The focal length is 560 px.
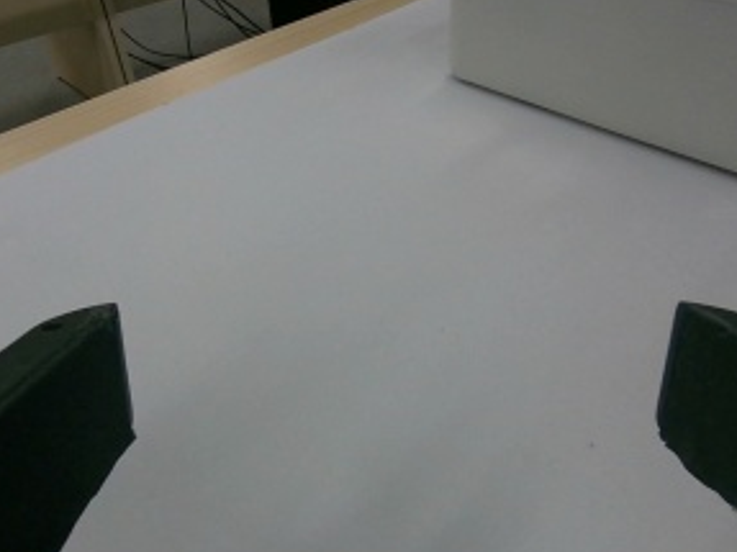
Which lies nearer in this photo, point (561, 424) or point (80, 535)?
point (80, 535)

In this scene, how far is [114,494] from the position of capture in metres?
0.195

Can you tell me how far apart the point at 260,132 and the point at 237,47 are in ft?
0.659

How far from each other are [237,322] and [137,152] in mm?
172

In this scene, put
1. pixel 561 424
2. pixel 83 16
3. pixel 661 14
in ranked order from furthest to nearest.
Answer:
pixel 83 16
pixel 661 14
pixel 561 424

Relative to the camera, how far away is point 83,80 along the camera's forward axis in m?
1.697

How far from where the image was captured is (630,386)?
0.767 ft

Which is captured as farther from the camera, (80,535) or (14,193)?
(14,193)

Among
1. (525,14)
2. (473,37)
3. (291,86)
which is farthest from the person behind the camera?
(291,86)

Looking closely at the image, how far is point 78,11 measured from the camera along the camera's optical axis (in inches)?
58.20

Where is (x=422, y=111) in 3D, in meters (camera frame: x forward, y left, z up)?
(0.403, -0.038, 0.118)

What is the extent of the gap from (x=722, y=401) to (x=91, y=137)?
393 mm

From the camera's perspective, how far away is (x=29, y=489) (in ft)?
0.218

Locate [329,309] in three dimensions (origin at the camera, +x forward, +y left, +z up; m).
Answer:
(0.263, 0.018, -0.016)

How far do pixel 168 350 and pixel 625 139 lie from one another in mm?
313

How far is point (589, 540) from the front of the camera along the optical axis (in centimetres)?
18.9

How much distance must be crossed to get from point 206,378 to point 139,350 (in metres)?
0.036

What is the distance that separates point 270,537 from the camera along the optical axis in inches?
7.32

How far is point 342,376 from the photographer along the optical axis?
23.6 cm

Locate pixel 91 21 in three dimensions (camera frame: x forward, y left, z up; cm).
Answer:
(149.7, 75.9, 69.6)

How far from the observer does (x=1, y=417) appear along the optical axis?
0.062 meters

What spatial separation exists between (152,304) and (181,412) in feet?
0.216

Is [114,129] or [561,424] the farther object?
[114,129]
